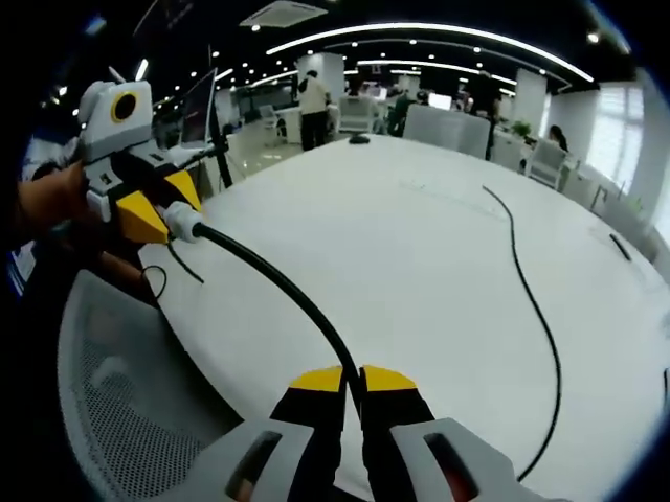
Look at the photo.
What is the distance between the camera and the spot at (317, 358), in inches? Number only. 8.8
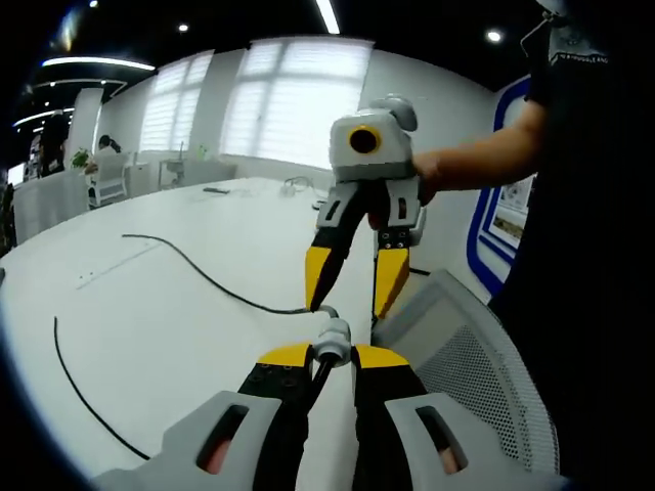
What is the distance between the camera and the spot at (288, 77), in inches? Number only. 81.5
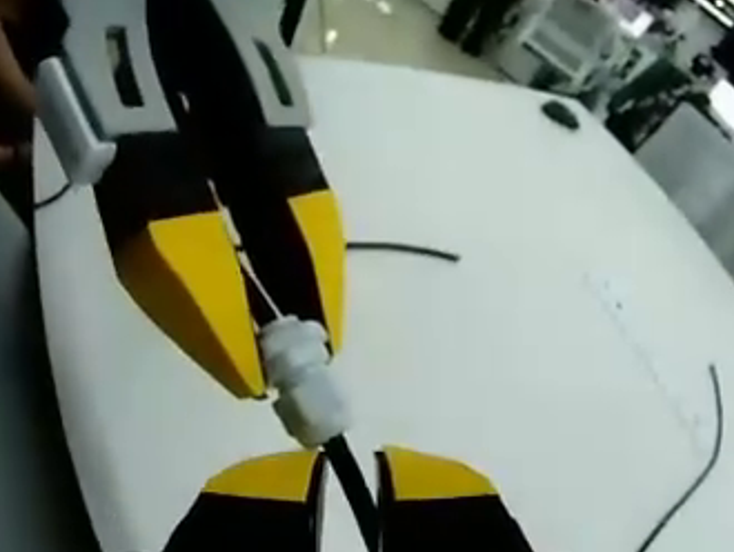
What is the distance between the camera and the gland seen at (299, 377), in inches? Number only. 4.5
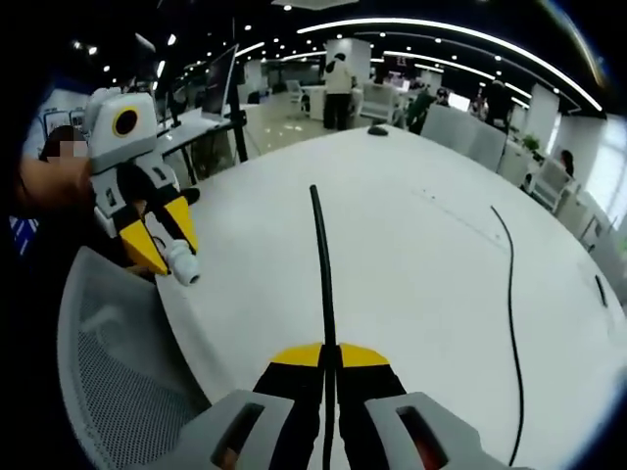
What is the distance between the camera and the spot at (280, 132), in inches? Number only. 119.5
